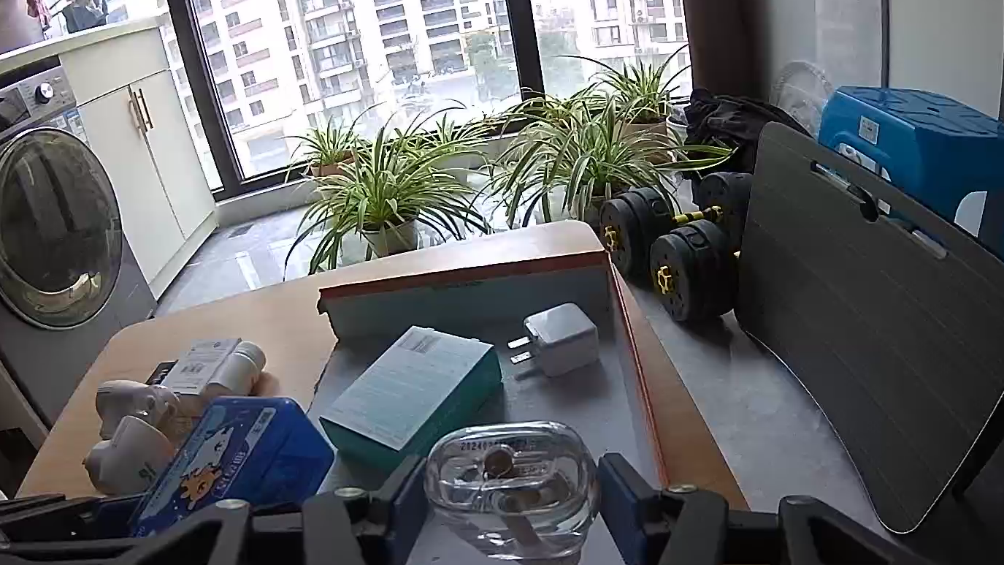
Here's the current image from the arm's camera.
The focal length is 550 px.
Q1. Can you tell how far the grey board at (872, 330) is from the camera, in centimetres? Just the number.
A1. 59

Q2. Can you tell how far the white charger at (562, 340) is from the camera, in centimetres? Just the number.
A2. 34

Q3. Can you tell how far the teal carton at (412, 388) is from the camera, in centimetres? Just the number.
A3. 32

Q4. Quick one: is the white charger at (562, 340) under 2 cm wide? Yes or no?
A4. No

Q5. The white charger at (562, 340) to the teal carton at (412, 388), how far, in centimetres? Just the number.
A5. 10

